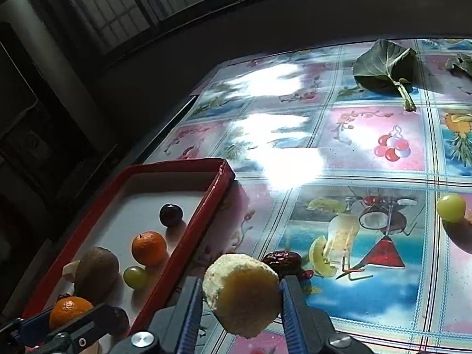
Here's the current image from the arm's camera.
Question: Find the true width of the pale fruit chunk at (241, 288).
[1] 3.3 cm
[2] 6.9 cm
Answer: [1]

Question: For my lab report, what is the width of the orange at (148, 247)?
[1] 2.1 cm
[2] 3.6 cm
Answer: [2]

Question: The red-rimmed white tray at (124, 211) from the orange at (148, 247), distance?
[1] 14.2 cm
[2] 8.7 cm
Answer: [1]

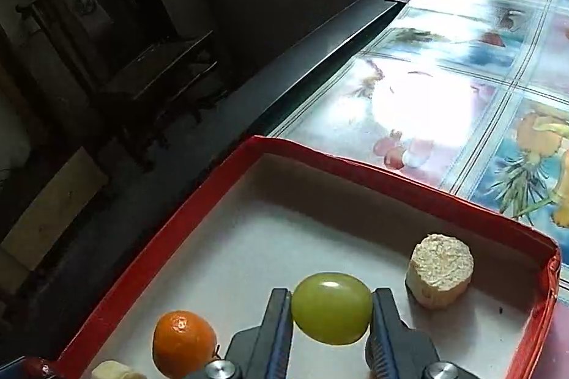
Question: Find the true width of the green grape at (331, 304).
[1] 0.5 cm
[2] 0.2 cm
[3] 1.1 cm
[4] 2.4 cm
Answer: [4]

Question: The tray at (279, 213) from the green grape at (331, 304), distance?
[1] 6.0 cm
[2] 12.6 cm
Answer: [2]

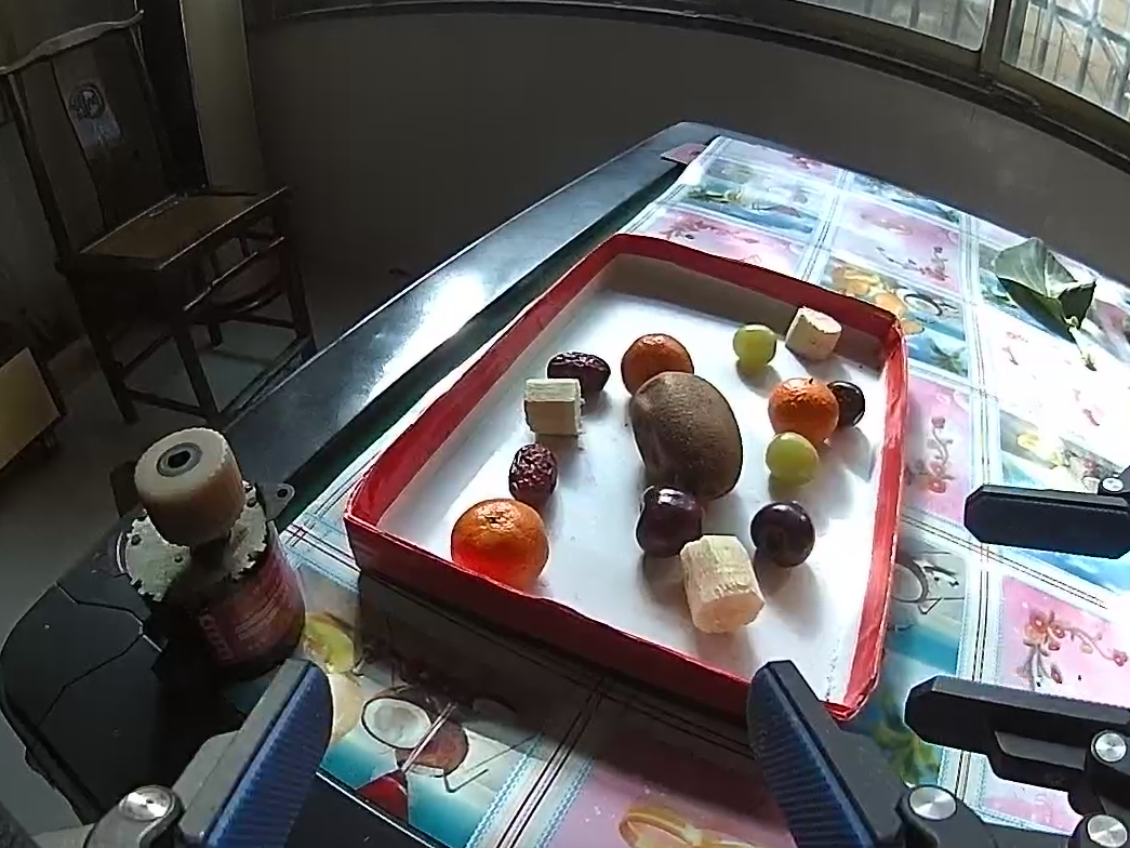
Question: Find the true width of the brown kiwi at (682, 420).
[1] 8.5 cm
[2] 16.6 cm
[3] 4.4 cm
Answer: [3]

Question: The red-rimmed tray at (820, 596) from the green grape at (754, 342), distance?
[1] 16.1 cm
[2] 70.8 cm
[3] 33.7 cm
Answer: [1]

